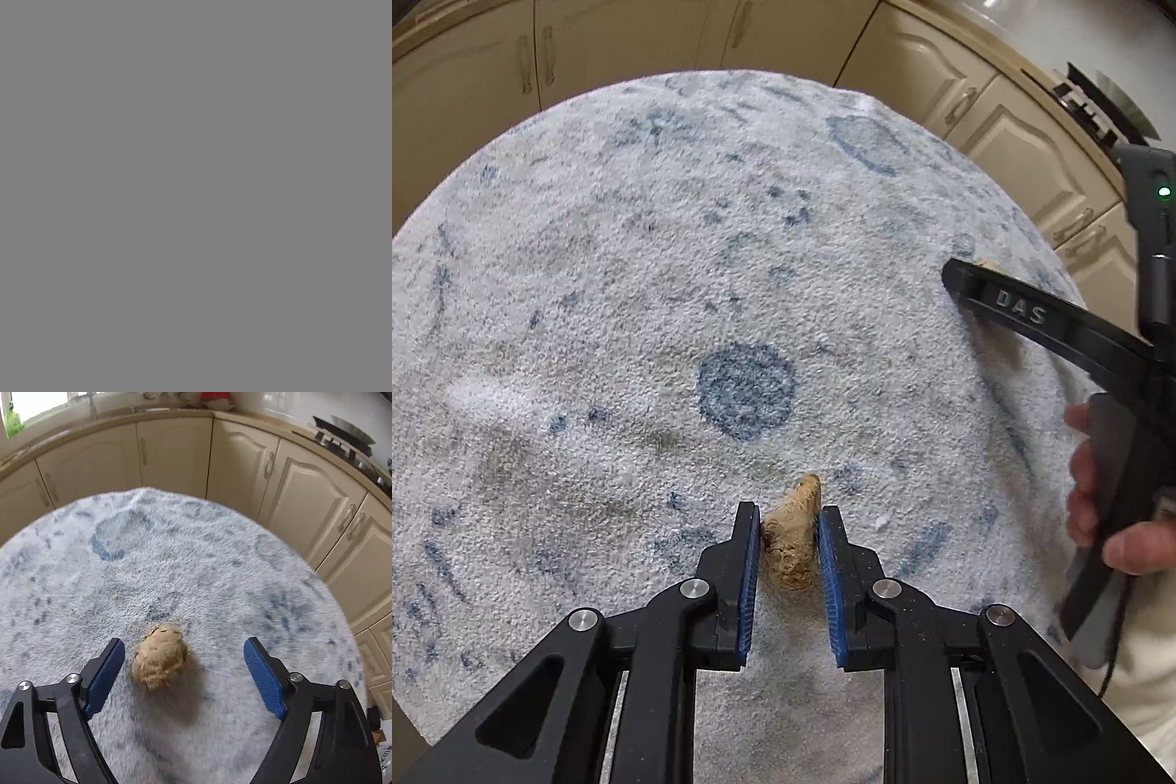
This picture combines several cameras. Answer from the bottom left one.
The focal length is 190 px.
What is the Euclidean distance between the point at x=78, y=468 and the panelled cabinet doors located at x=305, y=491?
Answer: 35.7 in.
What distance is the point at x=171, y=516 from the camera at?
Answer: 7.8 in.
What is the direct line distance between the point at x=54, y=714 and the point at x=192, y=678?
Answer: 4.4 in.
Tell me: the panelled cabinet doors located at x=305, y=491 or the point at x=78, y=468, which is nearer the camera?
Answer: The point at x=78, y=468.
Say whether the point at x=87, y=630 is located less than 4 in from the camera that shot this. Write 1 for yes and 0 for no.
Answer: 0
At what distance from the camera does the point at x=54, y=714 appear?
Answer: 3.3 in.
